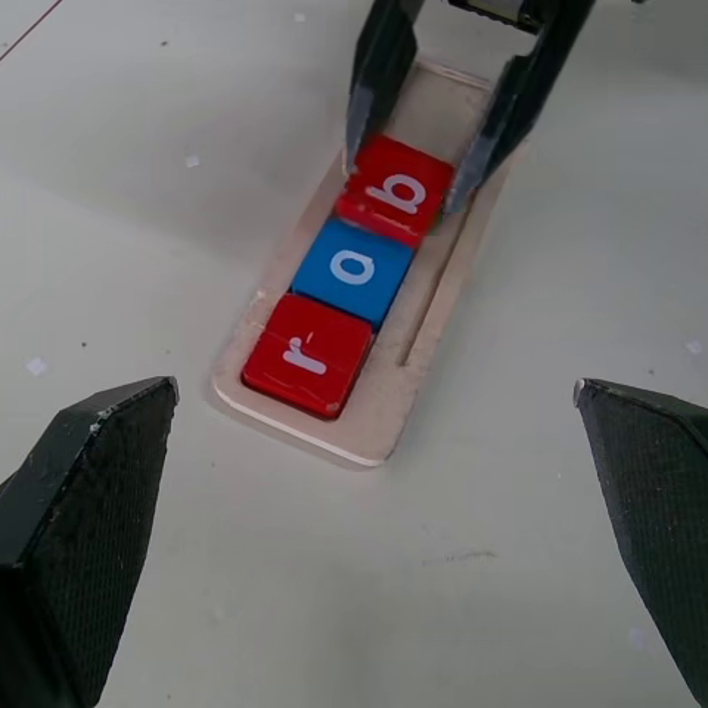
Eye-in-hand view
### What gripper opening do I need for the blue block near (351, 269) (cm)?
Roughly 3.2 centimeters.

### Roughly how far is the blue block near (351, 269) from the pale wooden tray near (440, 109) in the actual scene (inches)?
Looks like 3.2 inches.

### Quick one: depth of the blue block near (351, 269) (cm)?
About 19.1 centimeters from the camera.

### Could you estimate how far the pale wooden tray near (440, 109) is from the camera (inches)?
Estimated at 8.7 inches.

